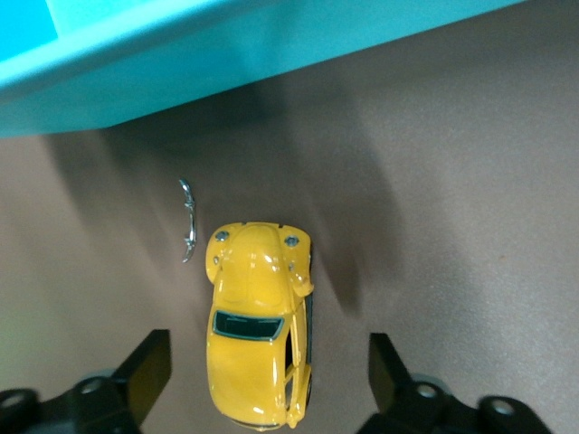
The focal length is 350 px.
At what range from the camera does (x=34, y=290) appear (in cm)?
20.8

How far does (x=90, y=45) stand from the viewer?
0.07 metres

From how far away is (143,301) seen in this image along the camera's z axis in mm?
195

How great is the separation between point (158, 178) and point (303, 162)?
0.07 meters

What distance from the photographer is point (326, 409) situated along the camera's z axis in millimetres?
189

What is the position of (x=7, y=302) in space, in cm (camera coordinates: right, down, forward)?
(-17.6, 5.0, 21.5)

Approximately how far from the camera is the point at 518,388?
164mm

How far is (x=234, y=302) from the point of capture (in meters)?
0.15

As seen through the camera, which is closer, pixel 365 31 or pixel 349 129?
pixel 365 31

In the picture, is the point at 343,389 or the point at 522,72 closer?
the point at 522,72

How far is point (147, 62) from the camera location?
8.6cm

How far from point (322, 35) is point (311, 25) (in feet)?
0.04

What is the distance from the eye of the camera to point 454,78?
0.14m

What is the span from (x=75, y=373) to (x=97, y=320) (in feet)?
0.15

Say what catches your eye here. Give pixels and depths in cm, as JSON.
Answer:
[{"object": "car", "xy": [257, 329], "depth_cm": 14.6}]

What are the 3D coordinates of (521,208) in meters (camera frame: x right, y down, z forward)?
(0.096, -0.005, 0.145)

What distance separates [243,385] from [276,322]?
3.1cm

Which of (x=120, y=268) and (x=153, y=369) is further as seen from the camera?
(x=120, y=268)
